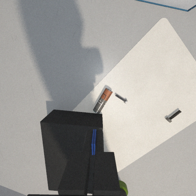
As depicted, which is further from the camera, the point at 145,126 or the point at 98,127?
the point at 145,126

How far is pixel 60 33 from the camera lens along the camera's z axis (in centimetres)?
20.7

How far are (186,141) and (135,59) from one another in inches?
12.30

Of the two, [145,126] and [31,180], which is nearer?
[145,126]

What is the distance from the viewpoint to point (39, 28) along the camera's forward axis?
0.672ft

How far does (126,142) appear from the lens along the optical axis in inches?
11.75

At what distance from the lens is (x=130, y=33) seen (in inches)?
8.03

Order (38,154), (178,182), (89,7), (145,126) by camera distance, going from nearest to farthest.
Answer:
1. (89,7)
2. (145,126)
3. (38,154)
4. (178,182)

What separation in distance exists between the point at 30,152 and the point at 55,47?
1.167 feet

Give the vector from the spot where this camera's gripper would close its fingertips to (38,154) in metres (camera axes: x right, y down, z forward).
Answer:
(-0.205, 0.142, 0.175)

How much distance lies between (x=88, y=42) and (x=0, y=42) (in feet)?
0.68

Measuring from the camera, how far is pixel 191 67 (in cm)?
22.3

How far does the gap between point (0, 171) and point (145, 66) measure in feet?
2.06

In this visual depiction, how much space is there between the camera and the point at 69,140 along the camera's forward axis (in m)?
0.22

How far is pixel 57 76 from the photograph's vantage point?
23.7cm

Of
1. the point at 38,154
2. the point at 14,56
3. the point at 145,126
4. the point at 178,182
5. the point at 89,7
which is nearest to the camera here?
the point at 89,7

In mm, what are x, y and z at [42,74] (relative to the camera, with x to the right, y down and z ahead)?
(-143, -59, 237)

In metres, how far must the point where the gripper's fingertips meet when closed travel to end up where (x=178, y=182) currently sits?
0.47

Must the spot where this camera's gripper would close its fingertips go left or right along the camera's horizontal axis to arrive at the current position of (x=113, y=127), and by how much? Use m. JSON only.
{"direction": "right", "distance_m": 0.053}

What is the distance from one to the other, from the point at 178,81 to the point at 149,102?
3.38 inches

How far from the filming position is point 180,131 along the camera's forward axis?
28.2cm

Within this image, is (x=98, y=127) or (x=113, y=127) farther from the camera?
(x=113, y=127)

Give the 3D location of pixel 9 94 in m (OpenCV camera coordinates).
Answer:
(-0.247, -0.008, 0.256)

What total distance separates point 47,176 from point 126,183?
300mm

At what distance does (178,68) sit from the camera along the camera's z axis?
0.22m

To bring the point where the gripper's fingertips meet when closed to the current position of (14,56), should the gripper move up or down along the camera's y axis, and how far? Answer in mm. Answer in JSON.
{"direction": "up", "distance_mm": 160}

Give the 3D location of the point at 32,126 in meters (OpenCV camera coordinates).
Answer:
(-0.206, 0.091, 0.288)
